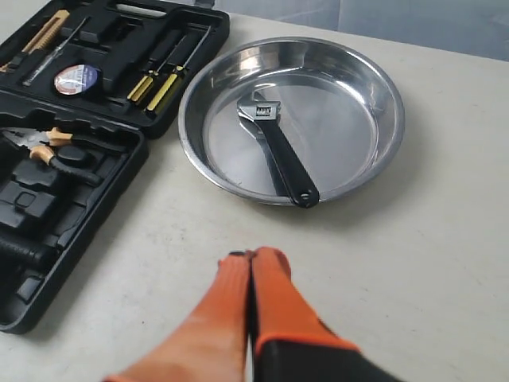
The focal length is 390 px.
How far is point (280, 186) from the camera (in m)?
0.387
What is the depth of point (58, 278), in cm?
35.2
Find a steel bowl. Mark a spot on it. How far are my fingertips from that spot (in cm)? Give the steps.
Where the fingertips would meet: at (251, 278), depth ≈ 12.0 cm
Steel bowl: at (342, 122), depth ≈ 45.0 cm
Ahead = object depth − fingertip depth = 45.0 − 12.0 = 33.0 cm
Right of the fingertips ≈ 10.3 cm
Down from the fingertips ≈ -9.1 cm
Straight-line distance = √(ahead² + right² + down²) = √(33.0² + 10.3² + (-9.1)²) = 35.7 cm
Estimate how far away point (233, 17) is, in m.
0.581
